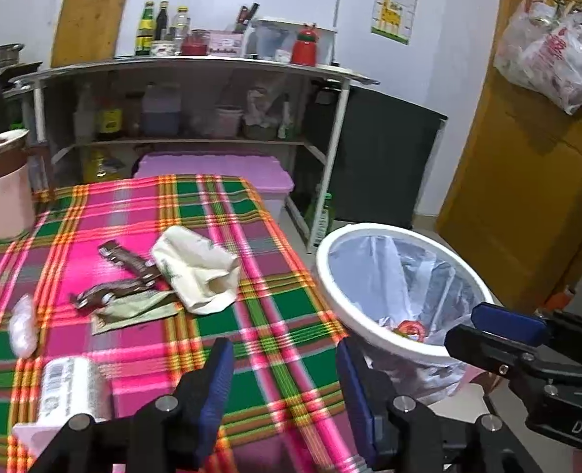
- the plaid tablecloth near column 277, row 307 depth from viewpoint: 28 centimetres
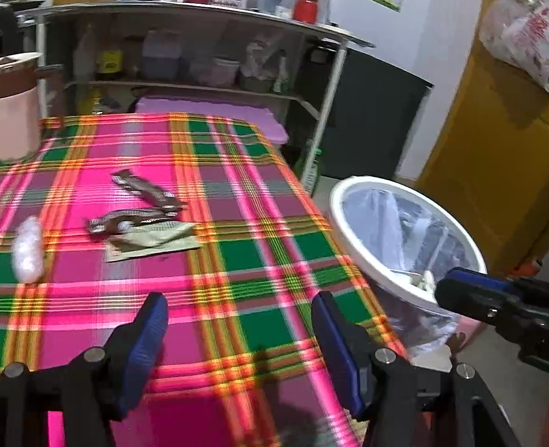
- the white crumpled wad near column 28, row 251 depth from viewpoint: 16 centimetres
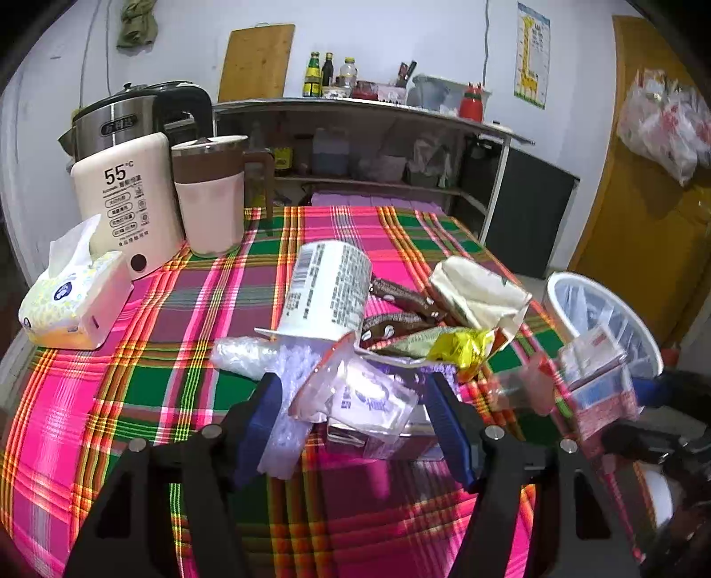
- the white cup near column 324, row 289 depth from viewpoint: 15 centimetres
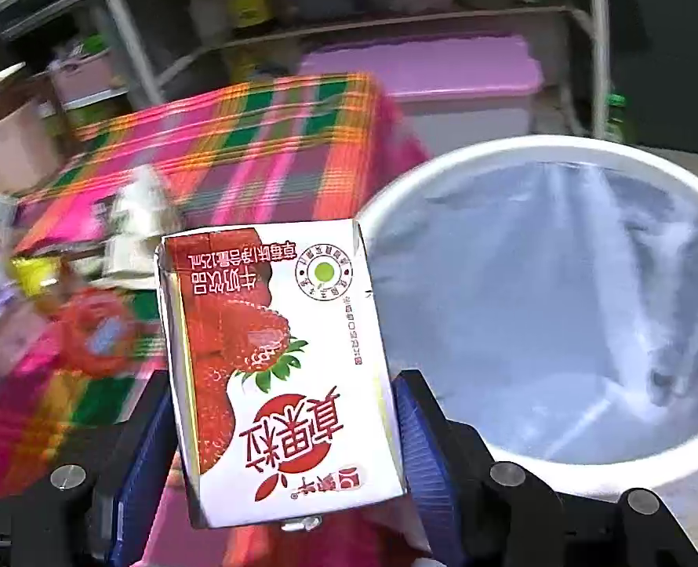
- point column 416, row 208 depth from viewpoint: 30 centimetres
